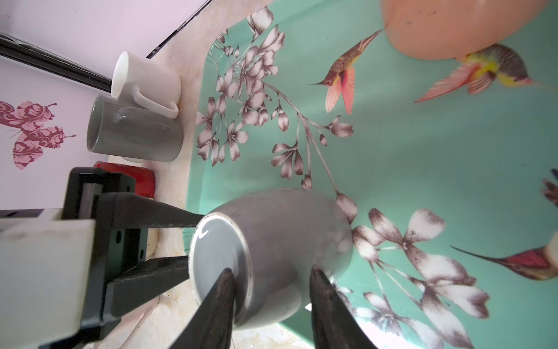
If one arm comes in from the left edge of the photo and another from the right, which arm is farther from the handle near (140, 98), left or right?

right

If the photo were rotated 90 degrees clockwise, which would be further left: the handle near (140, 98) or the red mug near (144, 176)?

the red mug

